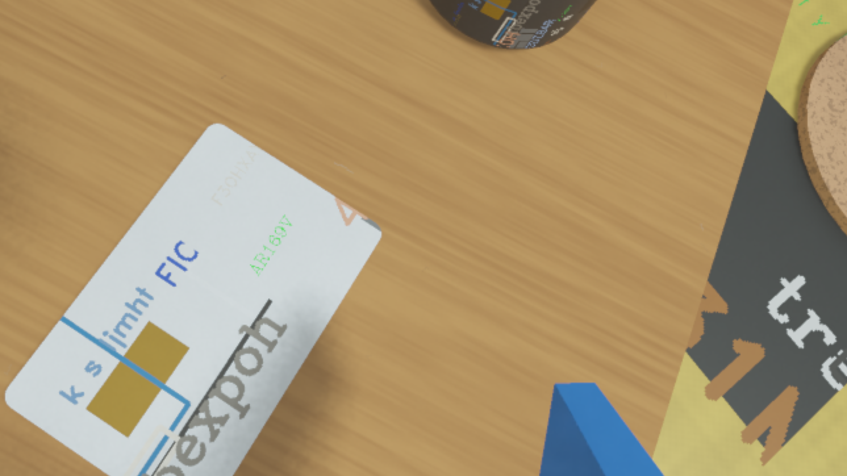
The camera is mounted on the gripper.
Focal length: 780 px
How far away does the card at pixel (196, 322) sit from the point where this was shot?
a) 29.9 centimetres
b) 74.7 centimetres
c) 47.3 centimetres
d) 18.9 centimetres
d
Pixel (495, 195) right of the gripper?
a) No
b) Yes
b
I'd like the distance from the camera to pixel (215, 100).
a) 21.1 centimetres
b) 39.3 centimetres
a
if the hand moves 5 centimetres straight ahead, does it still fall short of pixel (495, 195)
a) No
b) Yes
b
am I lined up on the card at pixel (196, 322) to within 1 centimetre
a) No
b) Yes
a
